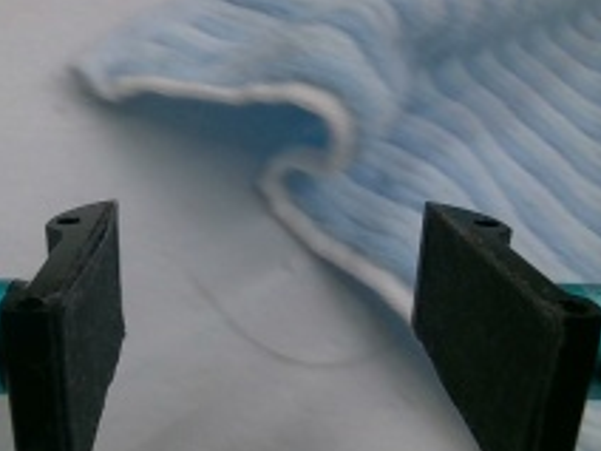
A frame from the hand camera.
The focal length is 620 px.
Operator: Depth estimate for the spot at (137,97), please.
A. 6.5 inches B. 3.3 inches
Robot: A
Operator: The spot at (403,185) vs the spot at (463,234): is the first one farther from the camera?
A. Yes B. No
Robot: A
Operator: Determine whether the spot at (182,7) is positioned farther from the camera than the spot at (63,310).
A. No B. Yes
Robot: B
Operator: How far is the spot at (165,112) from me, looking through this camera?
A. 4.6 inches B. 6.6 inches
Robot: B
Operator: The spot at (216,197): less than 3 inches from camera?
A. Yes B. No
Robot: B
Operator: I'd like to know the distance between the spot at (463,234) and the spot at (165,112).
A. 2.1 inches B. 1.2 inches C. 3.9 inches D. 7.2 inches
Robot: C
